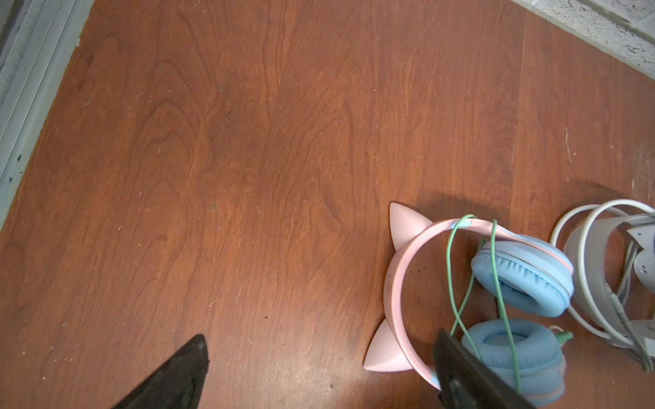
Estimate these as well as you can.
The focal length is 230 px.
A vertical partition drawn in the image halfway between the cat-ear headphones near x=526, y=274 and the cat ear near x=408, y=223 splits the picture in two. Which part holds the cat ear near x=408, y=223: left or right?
left
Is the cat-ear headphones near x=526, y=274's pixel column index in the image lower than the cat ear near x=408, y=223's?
no
